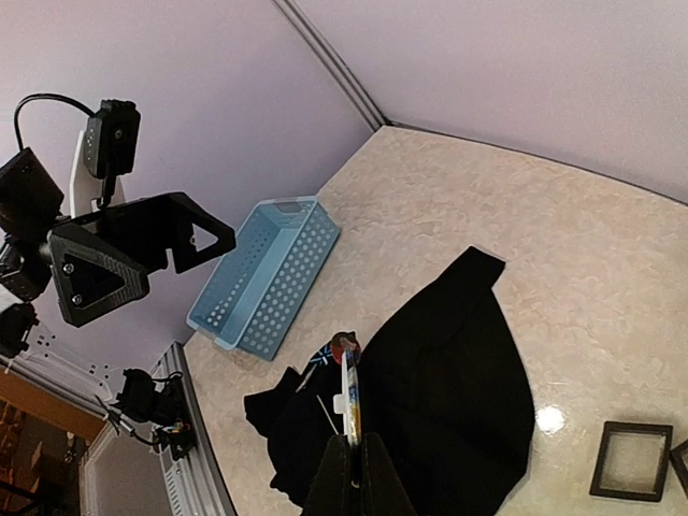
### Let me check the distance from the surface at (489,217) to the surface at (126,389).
26.1 inches

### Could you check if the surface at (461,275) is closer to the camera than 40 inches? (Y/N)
Y

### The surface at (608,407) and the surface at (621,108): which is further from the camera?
the surface at (621,108)

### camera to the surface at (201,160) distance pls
27.4 inches

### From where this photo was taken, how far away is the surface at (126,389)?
21.3 inches

